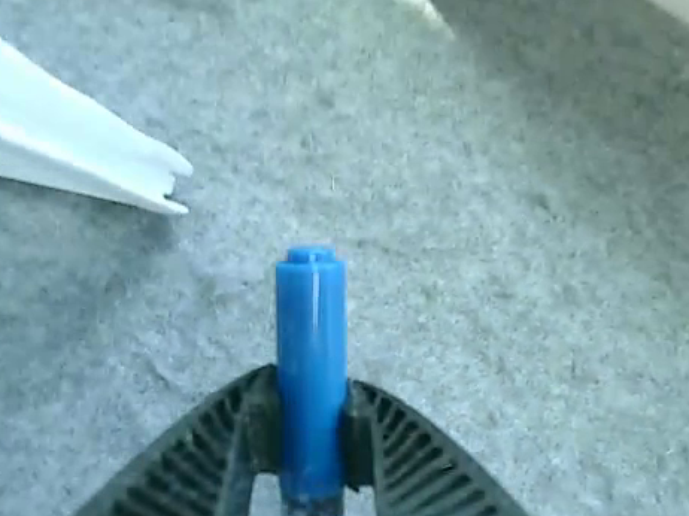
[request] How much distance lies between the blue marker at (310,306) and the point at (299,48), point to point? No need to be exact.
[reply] 0.21m.
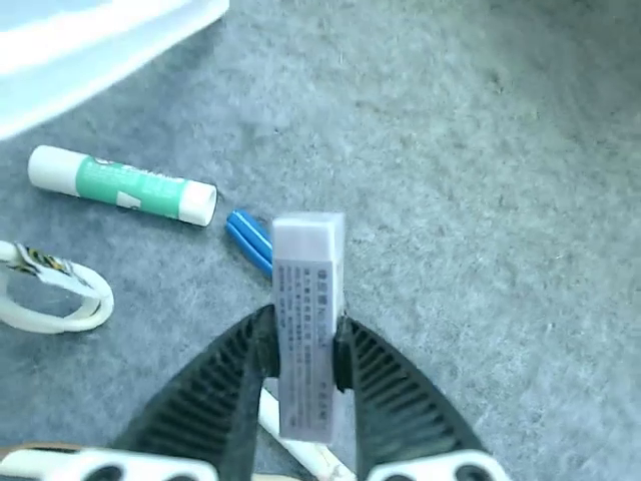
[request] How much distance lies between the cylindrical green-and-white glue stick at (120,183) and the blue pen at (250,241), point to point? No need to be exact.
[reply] 0.06m.
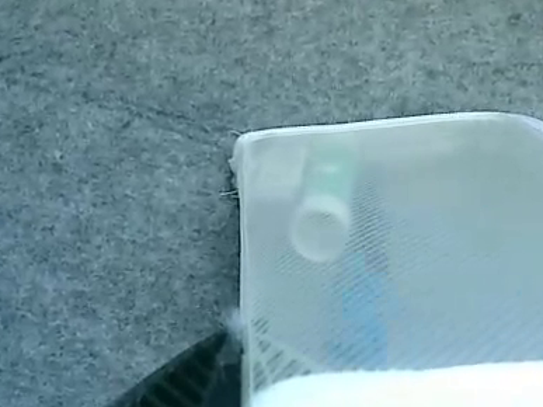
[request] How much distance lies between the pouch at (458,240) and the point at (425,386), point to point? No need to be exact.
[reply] 0.16m.
